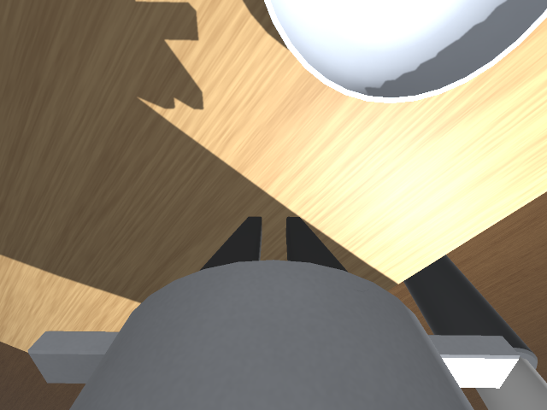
The scene depth at the point at (444, 178) is 0.214 m.
The scene depth at the point at (497, 36) is 0.143 m.
The scene depth at the point at (319, 55) is 0.153 m.
